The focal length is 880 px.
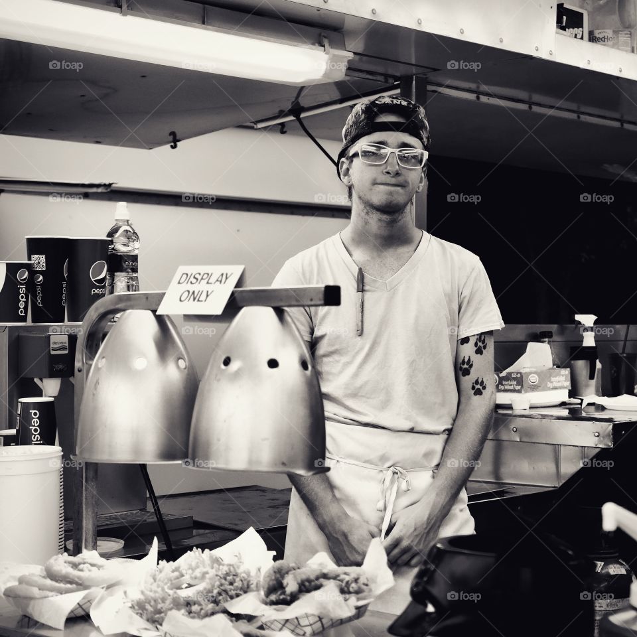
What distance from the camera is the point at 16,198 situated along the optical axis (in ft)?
7.70

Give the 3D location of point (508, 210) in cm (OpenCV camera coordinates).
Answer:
(80, -46, 372)

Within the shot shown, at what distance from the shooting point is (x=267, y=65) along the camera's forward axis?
1.94 metres

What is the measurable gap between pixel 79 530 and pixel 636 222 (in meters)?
3.50

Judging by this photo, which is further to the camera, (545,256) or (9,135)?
(545,256)

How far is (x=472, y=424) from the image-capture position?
1.79 meters

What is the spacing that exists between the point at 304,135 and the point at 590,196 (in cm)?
174

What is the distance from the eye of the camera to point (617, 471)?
3.08 metres

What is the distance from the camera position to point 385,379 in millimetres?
1759

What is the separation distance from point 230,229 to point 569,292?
1.81 metres

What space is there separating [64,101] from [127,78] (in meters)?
0.24

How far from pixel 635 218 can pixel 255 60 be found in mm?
2831

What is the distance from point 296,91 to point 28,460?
3.78 ft

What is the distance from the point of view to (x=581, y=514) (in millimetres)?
2635

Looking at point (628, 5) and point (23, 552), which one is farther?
point (628, 5)

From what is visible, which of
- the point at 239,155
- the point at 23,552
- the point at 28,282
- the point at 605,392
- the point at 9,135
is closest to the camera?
the point at 23,552

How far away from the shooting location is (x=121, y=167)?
2.54 meters

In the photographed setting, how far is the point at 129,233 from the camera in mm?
2158

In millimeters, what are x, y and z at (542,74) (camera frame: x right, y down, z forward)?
(624, -679, 2461)

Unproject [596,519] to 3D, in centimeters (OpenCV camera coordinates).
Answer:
(81, 59, 257)

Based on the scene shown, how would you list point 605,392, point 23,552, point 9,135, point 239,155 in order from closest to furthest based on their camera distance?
point 23,552, point 9,135, point 239,155, point 605,392

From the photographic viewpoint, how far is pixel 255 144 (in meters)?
2.81
